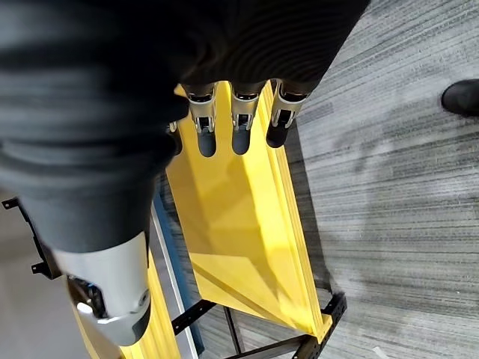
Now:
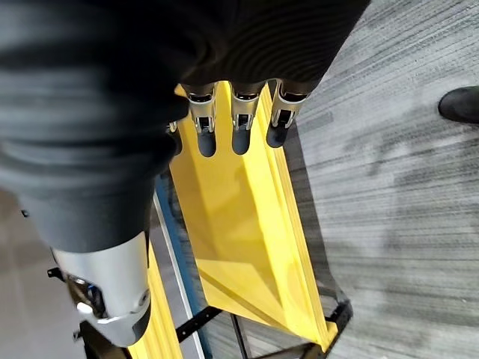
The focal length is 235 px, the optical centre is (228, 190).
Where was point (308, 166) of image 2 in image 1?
[306, 158]
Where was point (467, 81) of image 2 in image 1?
[471, 73]
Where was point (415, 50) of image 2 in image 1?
[419, 40]
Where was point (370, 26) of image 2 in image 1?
[375, 14]
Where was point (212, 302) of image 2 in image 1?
[206, 296]
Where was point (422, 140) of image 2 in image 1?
[423, 133]
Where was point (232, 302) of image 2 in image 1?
[226, 295]
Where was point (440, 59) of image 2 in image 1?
[445, 50]
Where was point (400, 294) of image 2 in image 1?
[394, 286]
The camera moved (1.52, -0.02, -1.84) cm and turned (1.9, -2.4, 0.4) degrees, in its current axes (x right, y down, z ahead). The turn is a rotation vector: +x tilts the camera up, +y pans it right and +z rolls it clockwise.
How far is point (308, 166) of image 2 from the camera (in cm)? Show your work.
Match in image 1: (306, 158)
Lens distortion: small
Corrected for the turn = (306, 158) rotated by (-1.9, 2.4, -0.4) degrees = (317, 165)
Parallax in x = 317 - 308 = 9 px, too small to triangulate
Depth ≈ 58.3 cm
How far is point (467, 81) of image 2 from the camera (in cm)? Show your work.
Match in image 1: (471, 73)
Lens distortion: too large to triangulate
Depth ≈ 39.9 cm
